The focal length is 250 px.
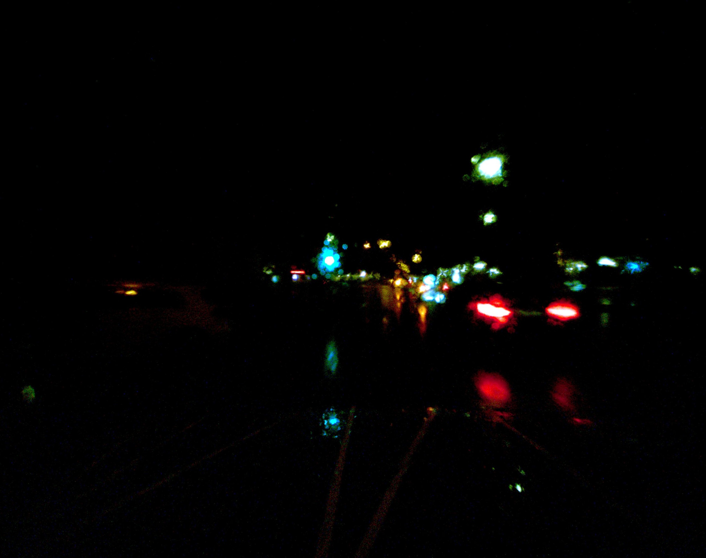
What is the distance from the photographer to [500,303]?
469 cm

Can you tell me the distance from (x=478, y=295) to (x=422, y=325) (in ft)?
8.80

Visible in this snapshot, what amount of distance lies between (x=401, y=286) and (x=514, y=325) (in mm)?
21845

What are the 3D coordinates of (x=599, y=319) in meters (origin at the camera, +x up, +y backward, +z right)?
(-1.38, -9.03, 8.91)

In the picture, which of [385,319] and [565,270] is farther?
[565,270]

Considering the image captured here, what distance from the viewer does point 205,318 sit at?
165 inches

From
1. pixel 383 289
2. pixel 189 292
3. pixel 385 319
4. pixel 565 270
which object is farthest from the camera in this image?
pixel 565 270

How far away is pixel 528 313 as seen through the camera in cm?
448

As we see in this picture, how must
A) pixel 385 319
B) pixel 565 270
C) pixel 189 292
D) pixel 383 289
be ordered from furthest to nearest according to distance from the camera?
1. pixel 565 270
2. pixel 383 289
3. pixel 385 319
4. pixel 189 292

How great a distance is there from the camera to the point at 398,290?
26.3 m

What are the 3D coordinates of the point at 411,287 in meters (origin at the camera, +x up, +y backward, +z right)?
(-0.61, -26.30, 6.06)

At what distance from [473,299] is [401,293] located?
67.5ft

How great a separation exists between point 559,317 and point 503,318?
95cm

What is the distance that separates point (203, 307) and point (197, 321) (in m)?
0.25

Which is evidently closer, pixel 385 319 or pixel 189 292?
pixel 189 292

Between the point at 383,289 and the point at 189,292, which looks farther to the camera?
the point at 383,289

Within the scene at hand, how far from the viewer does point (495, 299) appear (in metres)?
4.80

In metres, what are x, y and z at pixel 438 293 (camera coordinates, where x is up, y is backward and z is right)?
(-0.75, -15.20, 5.19)

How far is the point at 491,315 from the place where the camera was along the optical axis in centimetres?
478

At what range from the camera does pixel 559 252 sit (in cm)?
7927

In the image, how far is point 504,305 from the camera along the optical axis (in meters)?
4.60

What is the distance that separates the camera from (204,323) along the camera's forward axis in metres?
4.12

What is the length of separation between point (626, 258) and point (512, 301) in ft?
329
